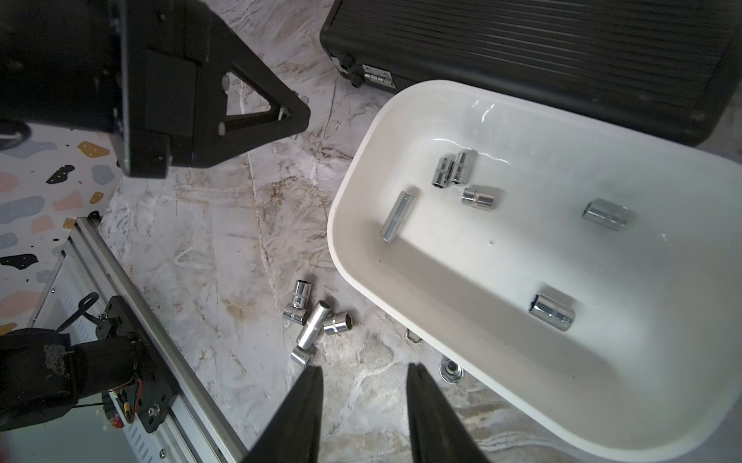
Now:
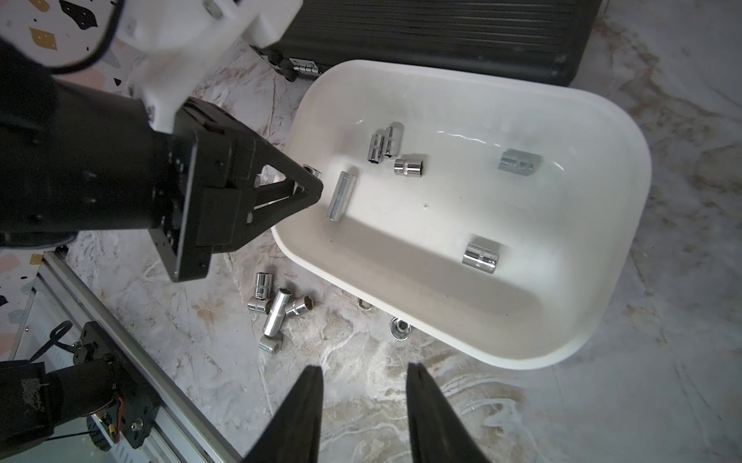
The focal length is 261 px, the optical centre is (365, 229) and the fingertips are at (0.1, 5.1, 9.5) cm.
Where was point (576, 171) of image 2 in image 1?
[681, 239]
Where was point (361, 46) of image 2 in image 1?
[452, 67]
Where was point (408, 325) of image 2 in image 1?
[458, 367]
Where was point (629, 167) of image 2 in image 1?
out of view
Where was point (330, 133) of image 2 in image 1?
[396, 149]
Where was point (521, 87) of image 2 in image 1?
[636, 139]
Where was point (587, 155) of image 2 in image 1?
[704, 226]
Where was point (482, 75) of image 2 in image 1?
[592, 119]
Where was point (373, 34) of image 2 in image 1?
[467, 54]
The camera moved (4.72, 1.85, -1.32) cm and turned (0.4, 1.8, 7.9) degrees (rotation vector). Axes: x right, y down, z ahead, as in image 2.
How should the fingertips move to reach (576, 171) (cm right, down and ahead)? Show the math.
Match in image 1: (681, 239)
Lens distortion: small
With the camera's turn undone = (681, 239) rotated by (-0.4, -1.8, -7.9) degrees = (660, 199)
Parallax in x = 660 - 576 = 84 px
Pixels from centre = 660 - 365 = 295 px
Depth = (focal length × move right - pixels from centre × move ahead) / parallax = (261 × 4.72 - 295 × (-1.32)) / 84 = (1231.92 - (-389.4)) / 84 = 1621.32 / 84 = 19.3 cm
Right of the camera ≈ 15.7 cm
Down from the camera ≈ -4.0 cm
Offset = (right, down, depth) - fingertips = (15.7, -4.0, 19.3) - (0.1, 5.1, 9.5) = (15.6, -9.1, 9.8) cm
Is that point where the fingertips would close? no
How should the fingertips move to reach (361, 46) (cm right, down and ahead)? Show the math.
Match in image 1: (452, 67)
Lens distortion: small
With the camera's turn undone = (452, 67) rotated by (-0.4, -1.8, -7.9) degrees = (420, 61)
Parallax in x = 420 - 361 = 59 px
Pixels from centre = 420 - 365 = 55 px
Depth = (focal length × move right - pixels from centre × move ahead) / parallax = (261 × 4.72 - 55 × (-1.32)) / 59 = (1231.92 - (-72.6)) / 59 = 1304.52 / 59 = 22.1 cm
Right of the camera ≈ -0.3 cm
Down from the camera ≈ -14.5 cm
Offset = (right, down, depth) - fingertips = (-0.3, -14.5, 22.1) - (0.1, 5.1, 9.5) = (-0.4, -19.6, 12.6) cm
Is that point where the fingertips would close? no
